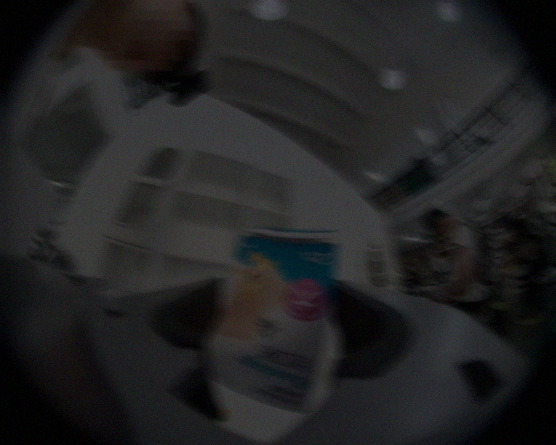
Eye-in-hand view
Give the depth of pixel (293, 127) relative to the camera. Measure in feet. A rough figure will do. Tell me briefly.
Depth: 14 feet.

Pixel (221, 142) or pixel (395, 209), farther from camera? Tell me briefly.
It's pixel (395, 209).

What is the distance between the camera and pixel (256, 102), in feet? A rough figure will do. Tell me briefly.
About 12 feet.

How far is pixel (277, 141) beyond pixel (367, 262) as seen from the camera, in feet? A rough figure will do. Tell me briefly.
Pixel (277, 141) sits 1 foot further back.

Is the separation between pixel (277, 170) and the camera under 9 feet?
Yep.

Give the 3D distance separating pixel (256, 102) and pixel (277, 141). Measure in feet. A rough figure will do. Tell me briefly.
The distance is about 12 feet.

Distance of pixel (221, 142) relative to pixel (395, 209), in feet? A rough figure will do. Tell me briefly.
approx 14 feet

